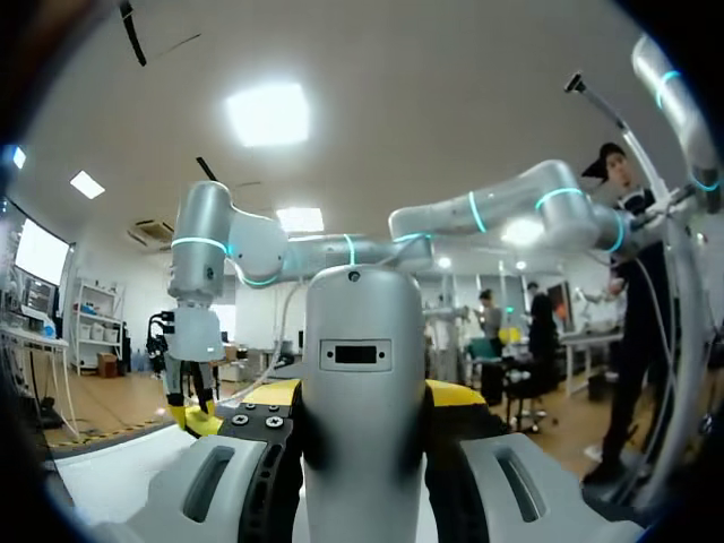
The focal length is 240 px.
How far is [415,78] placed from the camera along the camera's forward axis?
1260mm

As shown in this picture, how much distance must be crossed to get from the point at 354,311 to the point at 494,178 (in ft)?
9.61

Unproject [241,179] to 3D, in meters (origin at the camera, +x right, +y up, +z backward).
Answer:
(-1.409, 1.127, -2.245)

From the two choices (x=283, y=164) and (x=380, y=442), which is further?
(x=283, y=164)

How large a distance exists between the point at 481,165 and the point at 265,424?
275.0 centimetres

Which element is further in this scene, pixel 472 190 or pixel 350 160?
pixel 472 190

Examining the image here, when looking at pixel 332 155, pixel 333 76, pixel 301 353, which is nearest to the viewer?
pixel 333 76

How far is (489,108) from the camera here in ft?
4.62

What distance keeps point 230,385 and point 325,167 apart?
3.93 metres

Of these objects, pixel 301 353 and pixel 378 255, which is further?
pixel 301 353

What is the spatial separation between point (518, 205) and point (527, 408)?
2.41 meters

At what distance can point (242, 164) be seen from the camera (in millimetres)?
2024

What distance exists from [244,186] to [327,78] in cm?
161.6

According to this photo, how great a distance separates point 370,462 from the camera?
66mm

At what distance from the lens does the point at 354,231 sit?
3670 millimetres

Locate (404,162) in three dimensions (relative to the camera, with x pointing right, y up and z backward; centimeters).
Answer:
(37.4, 120.0, -221.9)

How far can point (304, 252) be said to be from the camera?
0.47 m

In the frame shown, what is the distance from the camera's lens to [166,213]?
8.080ft

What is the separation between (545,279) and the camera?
4273 mm

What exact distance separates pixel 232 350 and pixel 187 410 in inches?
92.73

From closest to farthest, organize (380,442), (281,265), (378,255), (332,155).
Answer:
(380,442)
(281,265)
(378,255)
(332,155)

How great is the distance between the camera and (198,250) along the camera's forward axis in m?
0.28

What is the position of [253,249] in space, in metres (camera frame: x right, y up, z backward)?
(-0.183, 0.049, -0.353)
